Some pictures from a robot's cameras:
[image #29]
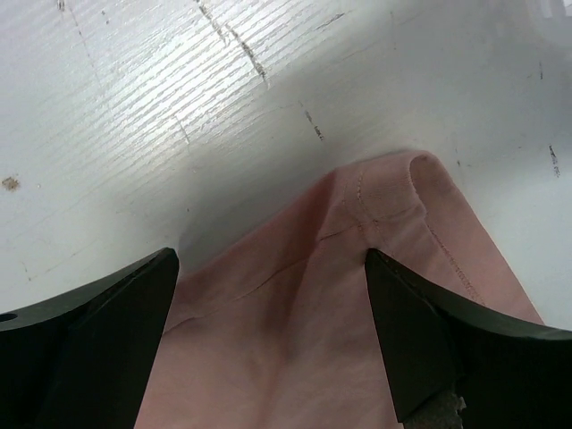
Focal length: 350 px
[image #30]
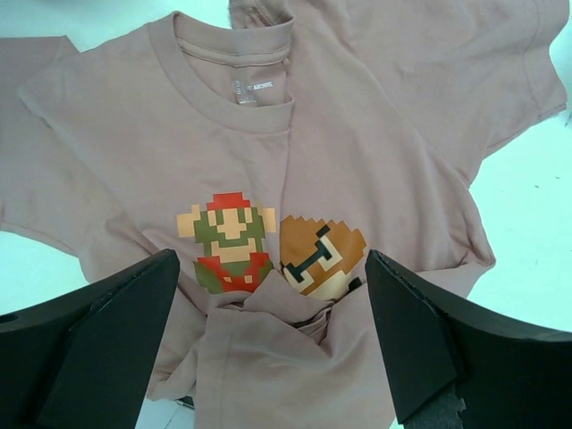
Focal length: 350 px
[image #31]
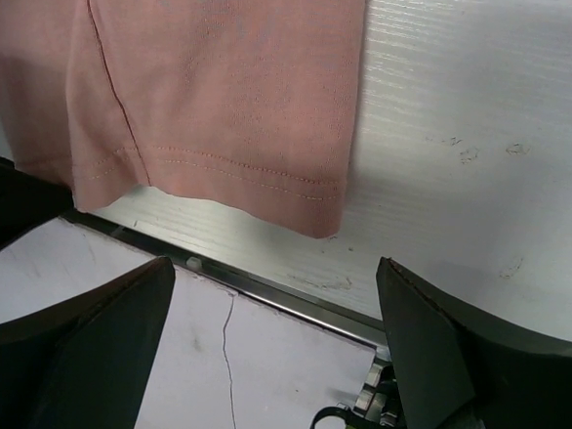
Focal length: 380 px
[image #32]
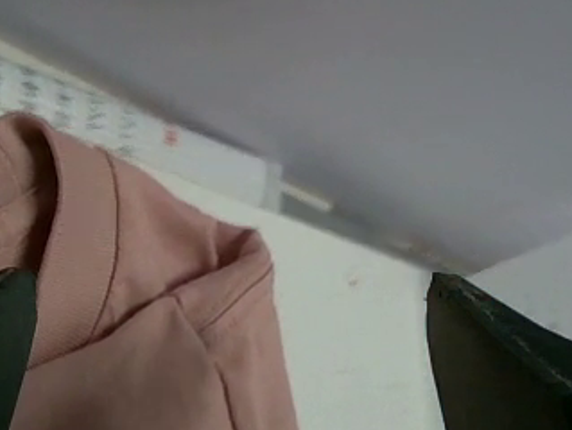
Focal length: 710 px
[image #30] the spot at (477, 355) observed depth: 6.5 centimetres
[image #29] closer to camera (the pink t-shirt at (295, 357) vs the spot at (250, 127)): the spot at (250, 127)
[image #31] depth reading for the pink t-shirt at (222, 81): 16.0 centimetres
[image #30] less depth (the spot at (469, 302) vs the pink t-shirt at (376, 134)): the spot at (469, 302)
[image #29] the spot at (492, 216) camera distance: 15.6 centimetres
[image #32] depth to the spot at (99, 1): 18.4 centimetres
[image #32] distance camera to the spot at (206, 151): 25.4 centimetres
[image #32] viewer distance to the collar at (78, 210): 18.4 centimetres
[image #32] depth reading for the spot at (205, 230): 23.1 centimetres
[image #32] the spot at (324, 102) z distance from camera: 25.4 centimetres
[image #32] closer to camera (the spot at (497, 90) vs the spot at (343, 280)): the spot at (497, 90)
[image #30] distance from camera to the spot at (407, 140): 32.1 centimetres
